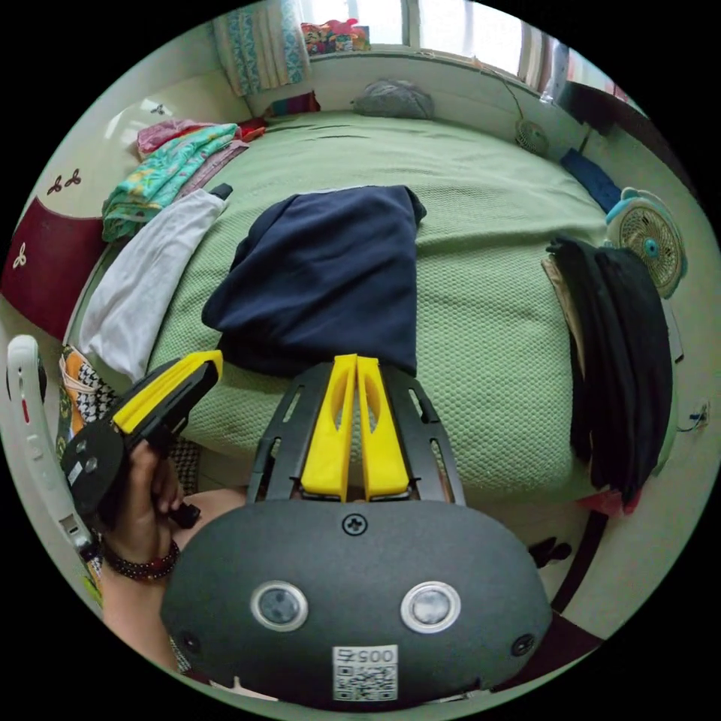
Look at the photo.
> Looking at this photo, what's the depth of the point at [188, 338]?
around 243 millimeters
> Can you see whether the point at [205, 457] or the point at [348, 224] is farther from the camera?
the point at [205, 457]
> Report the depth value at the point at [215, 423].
around 223 millimeters
